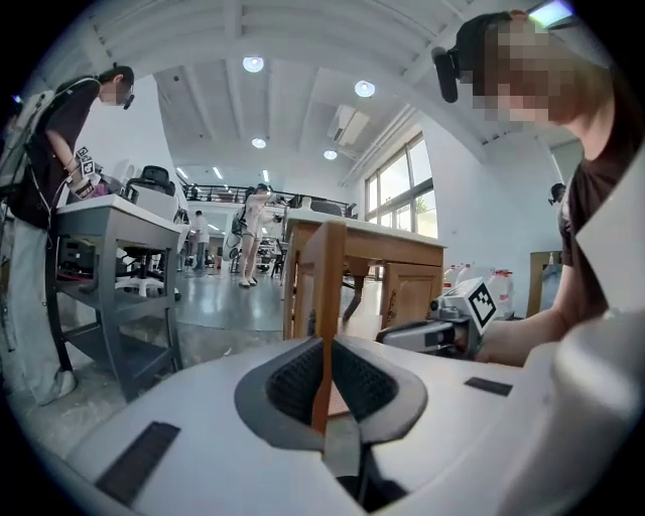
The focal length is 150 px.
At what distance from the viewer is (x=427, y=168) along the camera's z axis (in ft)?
10.50

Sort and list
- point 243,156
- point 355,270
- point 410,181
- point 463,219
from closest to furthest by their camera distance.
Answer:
point 355,270 < point 463,219 < point 410,181 < point 243,156

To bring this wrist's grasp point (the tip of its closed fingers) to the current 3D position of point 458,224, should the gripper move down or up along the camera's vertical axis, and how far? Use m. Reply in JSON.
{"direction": "up", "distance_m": 0.723}

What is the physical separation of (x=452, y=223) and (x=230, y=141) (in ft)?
28.52

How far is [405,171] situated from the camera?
13.136 feet

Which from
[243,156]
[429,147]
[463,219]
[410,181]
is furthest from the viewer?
[243,156]

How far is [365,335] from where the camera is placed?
515mm

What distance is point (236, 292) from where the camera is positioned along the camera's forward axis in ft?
5.45

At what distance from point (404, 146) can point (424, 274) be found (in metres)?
5.51

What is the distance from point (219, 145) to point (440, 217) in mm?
8787

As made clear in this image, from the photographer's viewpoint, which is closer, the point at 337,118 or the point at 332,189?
the point at 337,118

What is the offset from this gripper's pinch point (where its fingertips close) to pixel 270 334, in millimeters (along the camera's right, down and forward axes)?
(-300, 348, 639)

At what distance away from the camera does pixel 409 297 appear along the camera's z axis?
465mm

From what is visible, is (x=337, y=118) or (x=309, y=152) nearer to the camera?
(x=337, y=118)

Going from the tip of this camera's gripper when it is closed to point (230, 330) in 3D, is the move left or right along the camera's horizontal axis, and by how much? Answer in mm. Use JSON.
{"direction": "left", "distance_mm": 527}

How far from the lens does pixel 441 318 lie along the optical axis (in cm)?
20.7

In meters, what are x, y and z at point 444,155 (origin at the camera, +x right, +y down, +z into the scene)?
(2.577, -2.238, 2.375)

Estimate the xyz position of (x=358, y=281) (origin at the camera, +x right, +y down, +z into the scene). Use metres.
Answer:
(0.134, 0.088, 0.595)

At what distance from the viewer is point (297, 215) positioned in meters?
0.35

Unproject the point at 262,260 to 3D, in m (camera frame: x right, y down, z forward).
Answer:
(-2.693, 0.034, 6.323)

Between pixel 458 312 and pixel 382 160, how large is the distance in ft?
20.74

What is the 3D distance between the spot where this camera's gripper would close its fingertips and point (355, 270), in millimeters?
474

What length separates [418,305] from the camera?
0.48 m

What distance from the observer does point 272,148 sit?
230.83 inches

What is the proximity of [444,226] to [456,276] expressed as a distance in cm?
137.8

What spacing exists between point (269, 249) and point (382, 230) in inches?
250.90

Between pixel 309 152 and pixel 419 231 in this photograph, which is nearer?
pixel 419 231
